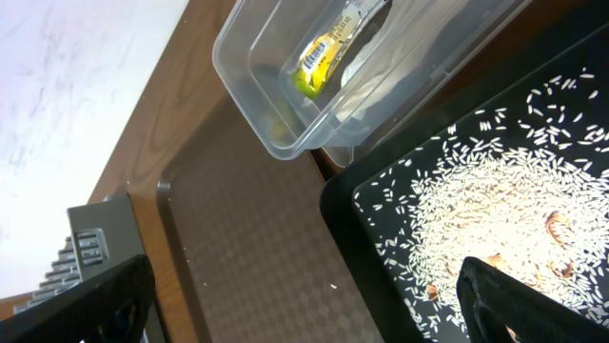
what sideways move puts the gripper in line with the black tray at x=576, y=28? right: 17.0 centimetres
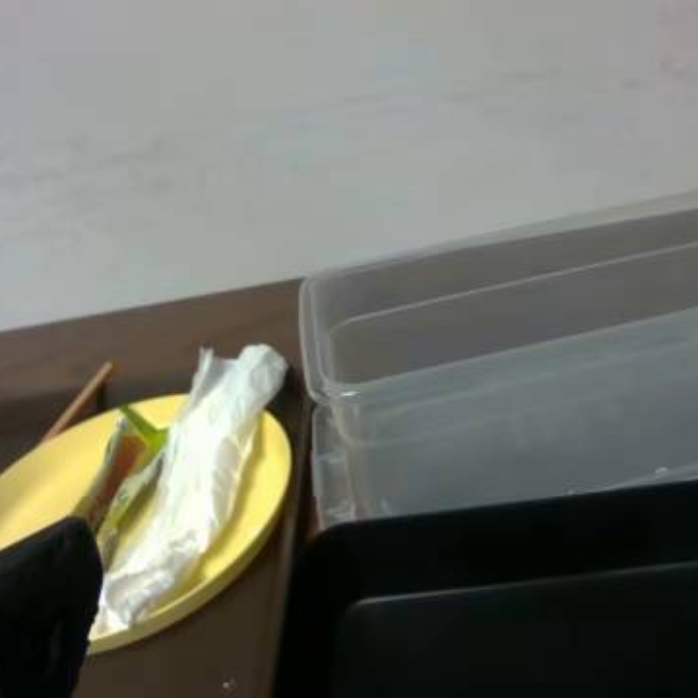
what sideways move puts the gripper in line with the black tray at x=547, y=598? right: 6.1 centimetres
